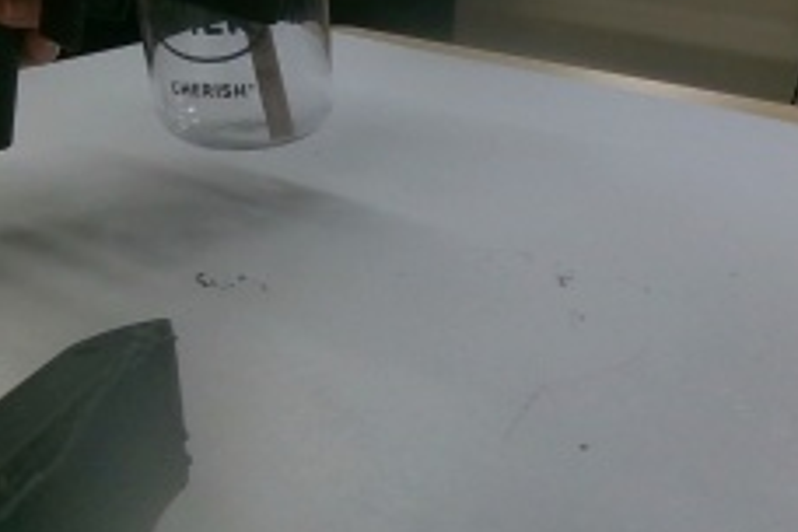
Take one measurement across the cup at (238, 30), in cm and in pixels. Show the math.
Actual size ≈ 6.8 cm
Edges: (143, 37), (328, 25)
Size in the image = sqrt((328 - 143)^2 + (37 - 25)^2) = 185 px
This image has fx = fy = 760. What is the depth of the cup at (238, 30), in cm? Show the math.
Distance from the camera = focal length * actual size / size in the image = 760 * 6.8 / 185 = 27.9 cm
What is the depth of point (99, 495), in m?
0.07
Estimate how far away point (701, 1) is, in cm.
145.2
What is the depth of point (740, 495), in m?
0.18
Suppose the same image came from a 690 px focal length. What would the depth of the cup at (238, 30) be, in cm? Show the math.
Distance from the camera = focal length * actual size / size in the image = 690 * 6.8 / 185 = 25.4 cm
